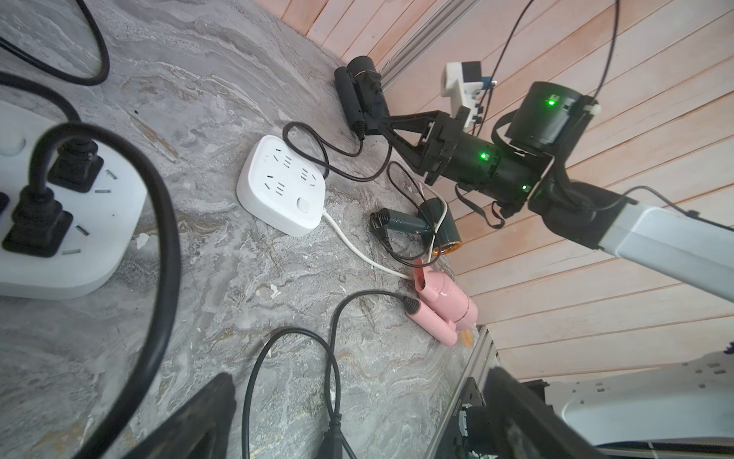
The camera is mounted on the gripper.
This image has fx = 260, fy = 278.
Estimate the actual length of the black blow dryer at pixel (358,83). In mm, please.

~159 millimeters

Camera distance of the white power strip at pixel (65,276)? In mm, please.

~141 millimeters

